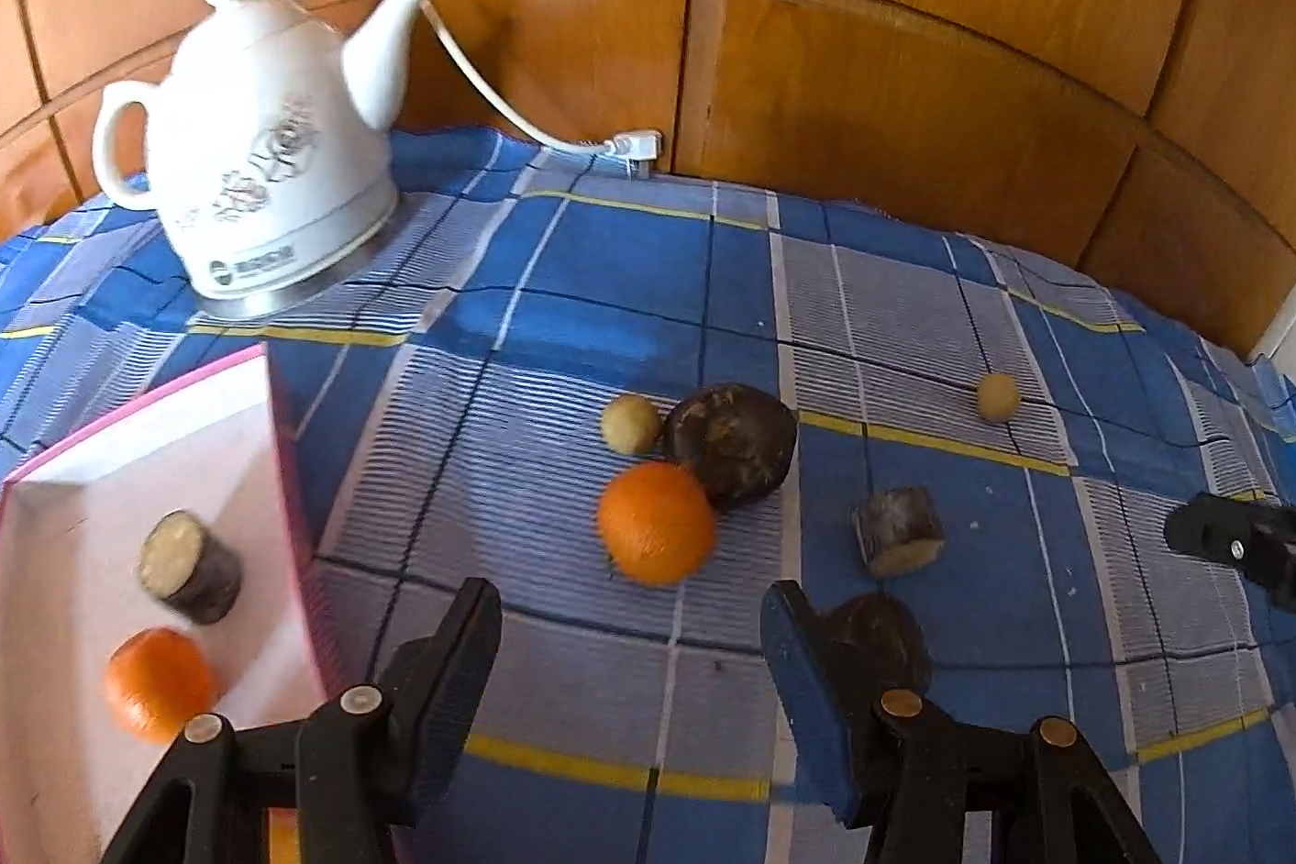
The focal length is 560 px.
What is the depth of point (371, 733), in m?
0.067
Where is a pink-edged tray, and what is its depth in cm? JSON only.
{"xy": [207, 441], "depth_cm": 20.3}
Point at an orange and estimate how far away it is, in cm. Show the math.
Location: (656, 520)
Opposite edges: (629, 468), (683, 577)
Apparent span = √((683 − 629)² + (577 − 468)²) = 122 px
Real span ≈ 3.8 cm
Depth = focal length × real span / apparent span = 560 × 3.8 / 122 = 17.4 cm
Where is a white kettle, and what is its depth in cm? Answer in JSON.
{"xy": [268, 122], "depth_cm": 19.7}
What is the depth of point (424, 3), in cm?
23.0
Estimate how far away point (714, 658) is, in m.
0.173
